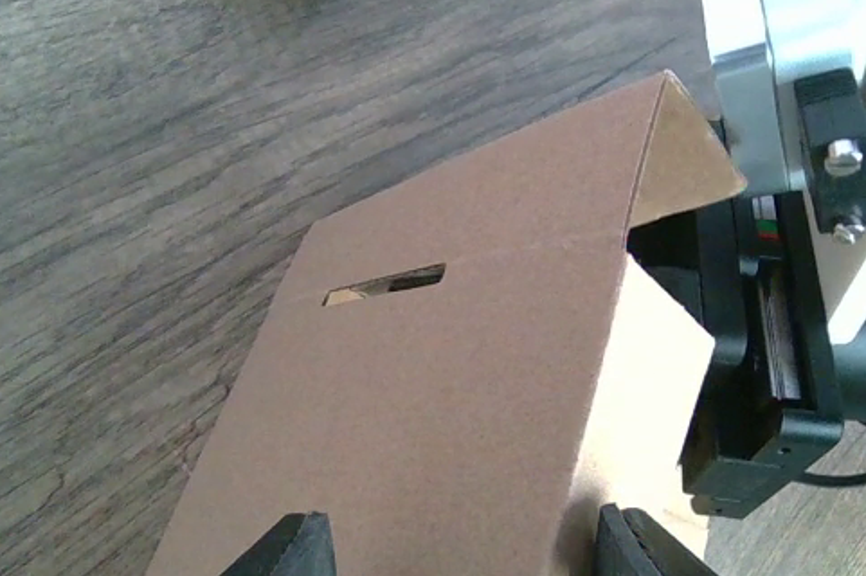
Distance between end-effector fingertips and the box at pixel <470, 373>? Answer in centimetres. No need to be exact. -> Approximately 3 centimetres.
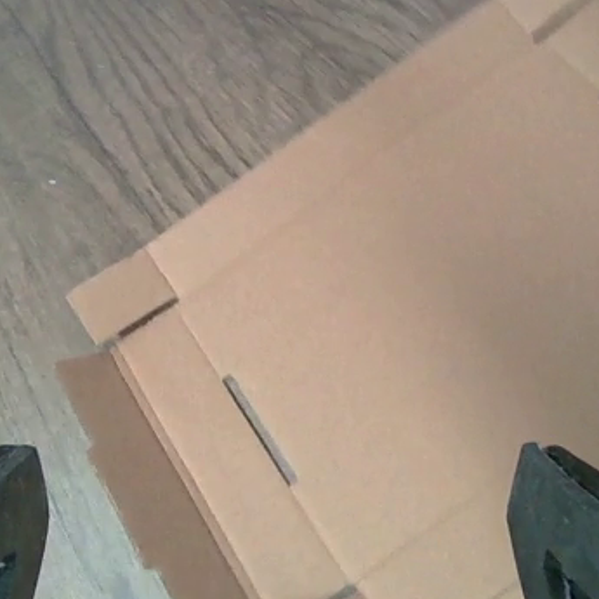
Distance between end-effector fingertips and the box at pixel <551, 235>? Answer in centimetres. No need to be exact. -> Approximately 21 centimetres.
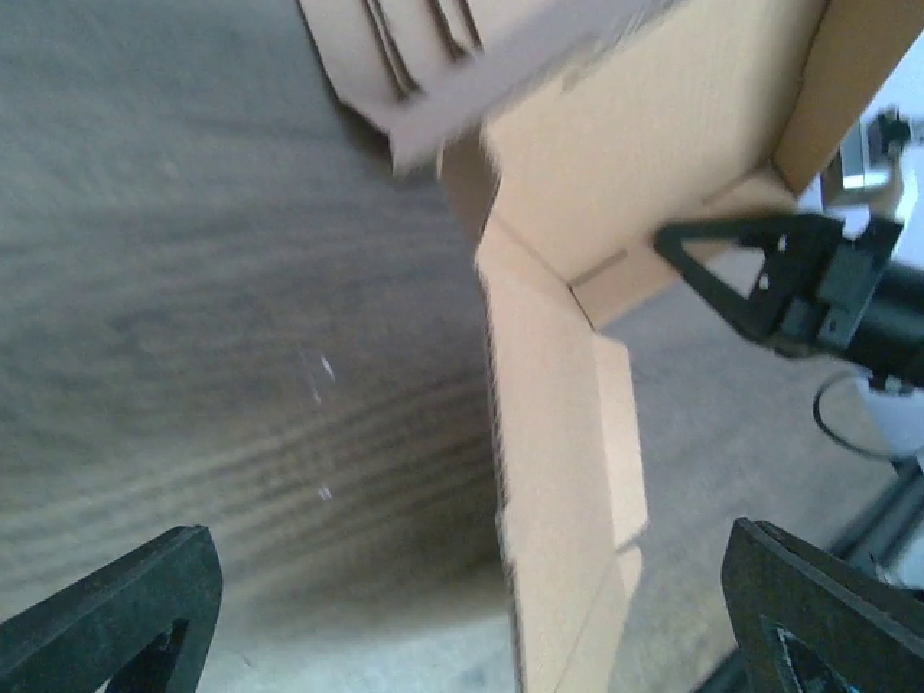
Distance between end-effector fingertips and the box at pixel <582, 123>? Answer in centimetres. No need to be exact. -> Approximately 15 centimetres.
